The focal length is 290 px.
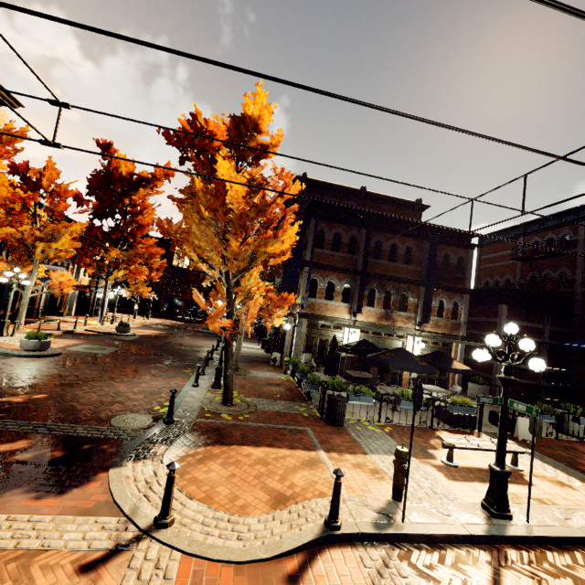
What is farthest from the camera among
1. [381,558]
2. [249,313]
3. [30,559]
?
[249,313]

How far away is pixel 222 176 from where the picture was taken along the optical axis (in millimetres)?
8273

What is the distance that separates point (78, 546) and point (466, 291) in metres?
19.5

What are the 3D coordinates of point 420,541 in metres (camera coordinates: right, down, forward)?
(2.09, 4.05, 4.76)

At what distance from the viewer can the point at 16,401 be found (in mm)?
7973

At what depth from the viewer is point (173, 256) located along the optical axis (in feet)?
194

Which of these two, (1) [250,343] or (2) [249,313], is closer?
(2) [249,313]

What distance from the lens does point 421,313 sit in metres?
17.2

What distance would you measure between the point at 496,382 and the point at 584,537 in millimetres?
12980

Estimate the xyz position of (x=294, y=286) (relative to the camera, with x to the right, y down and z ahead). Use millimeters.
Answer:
(126, -327, 16078)

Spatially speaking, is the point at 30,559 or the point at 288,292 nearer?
the point at 30,559

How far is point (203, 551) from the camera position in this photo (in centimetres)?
395

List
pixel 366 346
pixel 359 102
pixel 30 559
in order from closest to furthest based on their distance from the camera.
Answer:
pixel 359 102 → pixel 30 559 → pixel 366 346

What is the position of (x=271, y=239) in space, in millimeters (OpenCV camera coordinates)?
(-631, -1612, 8969)

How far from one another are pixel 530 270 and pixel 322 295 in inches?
642

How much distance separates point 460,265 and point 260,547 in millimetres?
18495

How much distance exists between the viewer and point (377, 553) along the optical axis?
441 centimetres

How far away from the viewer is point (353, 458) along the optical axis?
7.19m

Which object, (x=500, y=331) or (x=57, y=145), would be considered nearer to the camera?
(x=57, y=145)

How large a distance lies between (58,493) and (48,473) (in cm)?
72

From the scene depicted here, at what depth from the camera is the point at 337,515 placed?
182 inches

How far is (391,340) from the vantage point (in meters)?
17.1

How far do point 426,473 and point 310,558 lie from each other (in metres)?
4.06
